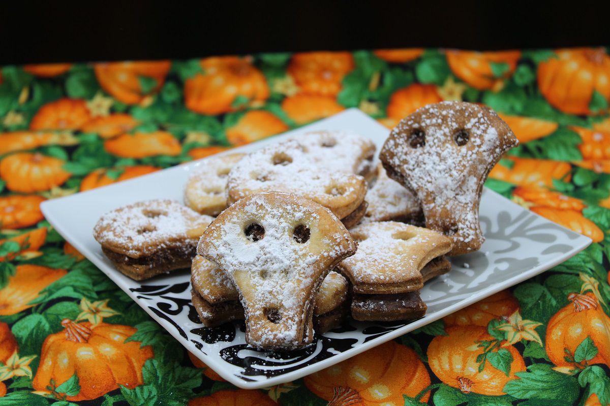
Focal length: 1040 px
1. gripper aperture needed for the darker browned cookie at <448, 164>?
[A] 16 centimeters
[B] 11 centimeters
[C] 7 centimeters
[C]
2. Tell me how wide the skull-shaped cookie at <276, 262> is.
[A] 6 centimeters
[B] 3 centimeters
[C] 12 centimeters
[A]
3. Measure the linzer cookie at <230, 307> for me, longest side.
[A] 6 centimeters
[B] 13 centimeters
[C] 9 centimeters
[D] 5 centimeters
[A]
